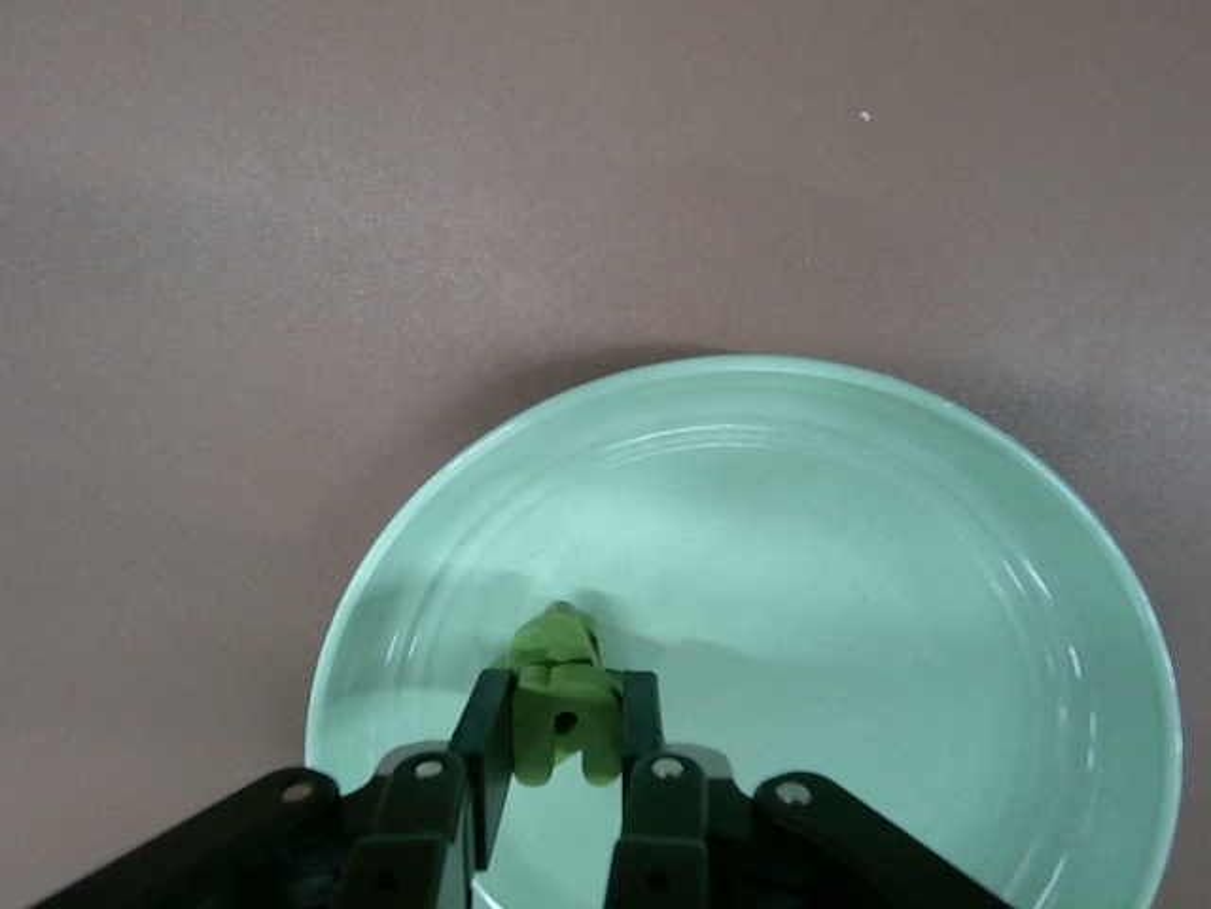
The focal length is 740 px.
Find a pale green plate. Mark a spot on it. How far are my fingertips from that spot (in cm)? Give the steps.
Where the fingertips would meet: at (565, 740), depth ≈ 16.4 cm
Pale green plate: at (867, 597), depth ≈ 18.4 cm
Ahead = object depth − fingertip depth = 18.4 − 16.4 = 2.0 cm
Right of the fingertips ≈ 7.5 cm
Down from the fingertips ≈ -2.8 cm
Distance = √(ahead² + right² + down²) = √(2.0² + 7.5² + (-2.8)²) = 8.3 cm
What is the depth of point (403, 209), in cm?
17.6
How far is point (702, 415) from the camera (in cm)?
16.9
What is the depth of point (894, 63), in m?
0.168
